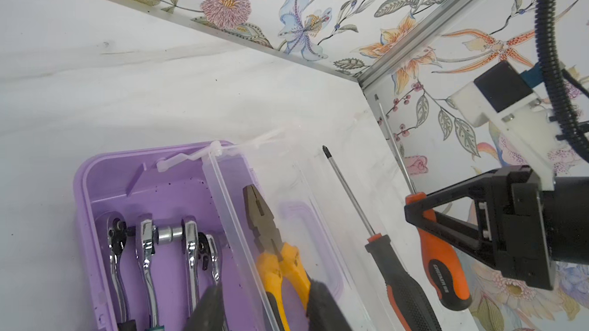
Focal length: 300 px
Prompt: If a tape measure were stretched from the screwdriver near (407, 298) to the pliers near (278, 262), which way would it unroll in the image, right or left?
Response: left

Prompt: If an outpainting tool extended the scene outward past the screwdriver near (407, 298), away from the pliers near (278, 262), which border would grow, right or left?
Response: right

